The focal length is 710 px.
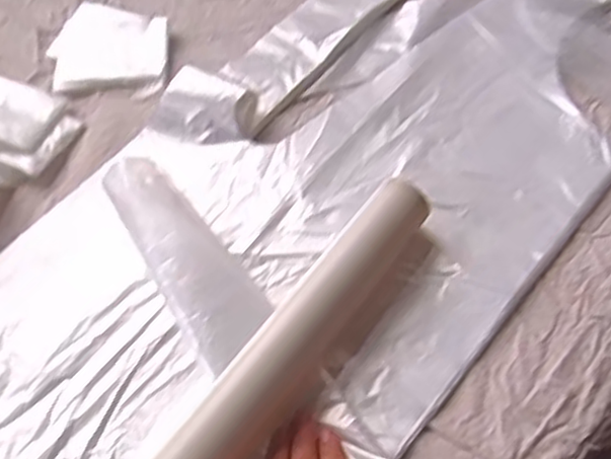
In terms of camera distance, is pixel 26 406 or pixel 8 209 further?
pixel 8 209

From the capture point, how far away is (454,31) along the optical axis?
1.932ft

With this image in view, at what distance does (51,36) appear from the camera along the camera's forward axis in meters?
0.653

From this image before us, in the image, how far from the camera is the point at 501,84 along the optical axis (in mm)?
561

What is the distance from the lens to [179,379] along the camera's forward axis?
0.455 metres

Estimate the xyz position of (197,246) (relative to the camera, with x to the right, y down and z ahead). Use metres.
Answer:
(-0.071, 0.013, 0.483)

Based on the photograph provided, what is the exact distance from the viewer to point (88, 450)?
0.432 metres

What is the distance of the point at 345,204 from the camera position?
20.24 inches

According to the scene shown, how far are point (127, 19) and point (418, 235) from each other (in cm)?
32.4

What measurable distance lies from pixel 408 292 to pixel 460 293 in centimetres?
3.4

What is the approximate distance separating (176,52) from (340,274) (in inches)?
10.66

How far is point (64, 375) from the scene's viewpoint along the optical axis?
46.0 cm

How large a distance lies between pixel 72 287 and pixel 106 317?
3.5 centimetres

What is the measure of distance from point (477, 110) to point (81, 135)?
0.310m

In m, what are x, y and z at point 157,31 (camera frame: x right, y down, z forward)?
(-0.121, -0.162, 0.625)

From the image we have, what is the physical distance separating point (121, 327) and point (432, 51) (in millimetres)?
321

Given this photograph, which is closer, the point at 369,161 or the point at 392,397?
the point at 392,397

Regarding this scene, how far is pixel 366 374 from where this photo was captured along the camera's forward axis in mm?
443

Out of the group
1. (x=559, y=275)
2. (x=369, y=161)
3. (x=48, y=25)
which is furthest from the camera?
(x=48, y=25)

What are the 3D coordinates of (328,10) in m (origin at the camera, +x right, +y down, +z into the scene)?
(0.022, -0.184, 0.629)

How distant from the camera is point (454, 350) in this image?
0.446 meters

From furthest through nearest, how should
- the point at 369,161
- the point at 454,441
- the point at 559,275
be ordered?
the point at 369,161
the point at 559,275
the point at 454,441

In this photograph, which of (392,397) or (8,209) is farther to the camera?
(8,209)
